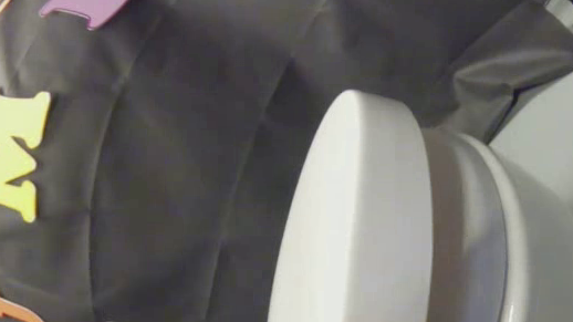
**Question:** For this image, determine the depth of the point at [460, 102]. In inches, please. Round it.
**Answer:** The point at [460, 102] sits about 35 in away.

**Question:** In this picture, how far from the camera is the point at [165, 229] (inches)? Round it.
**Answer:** It's roughly 38 in from the lens.

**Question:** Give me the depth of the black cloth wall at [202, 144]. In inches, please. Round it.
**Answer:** 37 in from the camera.

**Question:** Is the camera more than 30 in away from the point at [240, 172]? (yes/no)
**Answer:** yes

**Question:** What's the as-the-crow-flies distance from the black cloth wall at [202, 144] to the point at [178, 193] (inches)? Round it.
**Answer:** Estimated: 6 in.

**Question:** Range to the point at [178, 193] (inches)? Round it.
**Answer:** Roughly 38 in.

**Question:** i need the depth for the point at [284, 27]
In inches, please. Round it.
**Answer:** Depth: 33 in.

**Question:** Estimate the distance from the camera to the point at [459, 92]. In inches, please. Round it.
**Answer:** The depth is 34 in.

